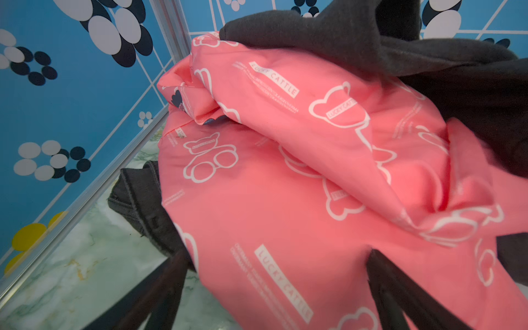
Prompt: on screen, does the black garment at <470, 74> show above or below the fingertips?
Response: above

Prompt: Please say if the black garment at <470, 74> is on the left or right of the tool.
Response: right

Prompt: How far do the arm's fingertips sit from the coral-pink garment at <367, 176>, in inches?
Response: 2.4 in

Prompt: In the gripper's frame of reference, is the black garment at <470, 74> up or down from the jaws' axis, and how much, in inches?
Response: up by 3.0 in

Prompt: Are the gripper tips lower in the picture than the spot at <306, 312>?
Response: no

